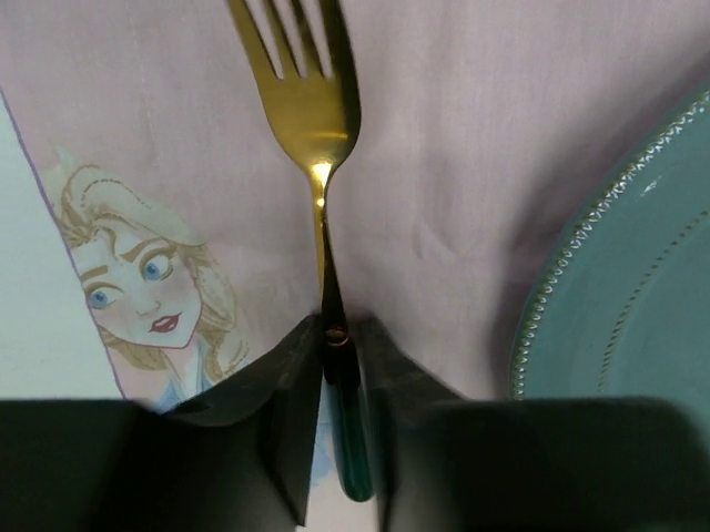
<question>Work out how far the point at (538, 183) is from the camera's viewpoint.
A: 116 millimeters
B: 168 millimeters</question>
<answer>A</answer>
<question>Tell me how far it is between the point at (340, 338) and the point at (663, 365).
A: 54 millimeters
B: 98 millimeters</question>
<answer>B</answer>
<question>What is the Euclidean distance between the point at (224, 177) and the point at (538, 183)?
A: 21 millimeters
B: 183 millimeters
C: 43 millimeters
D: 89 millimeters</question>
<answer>D</answer>
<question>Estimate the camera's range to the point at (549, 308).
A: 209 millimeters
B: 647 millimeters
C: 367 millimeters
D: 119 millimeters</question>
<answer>D</answer>
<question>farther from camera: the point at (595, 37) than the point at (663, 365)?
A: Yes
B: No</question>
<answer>B</answer>
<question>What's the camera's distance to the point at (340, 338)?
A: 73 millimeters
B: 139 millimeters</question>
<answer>B</answer>
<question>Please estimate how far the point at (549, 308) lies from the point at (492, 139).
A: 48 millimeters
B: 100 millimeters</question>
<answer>A</answer>
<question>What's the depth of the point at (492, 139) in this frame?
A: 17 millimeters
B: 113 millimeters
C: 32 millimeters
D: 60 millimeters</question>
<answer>B</answer>
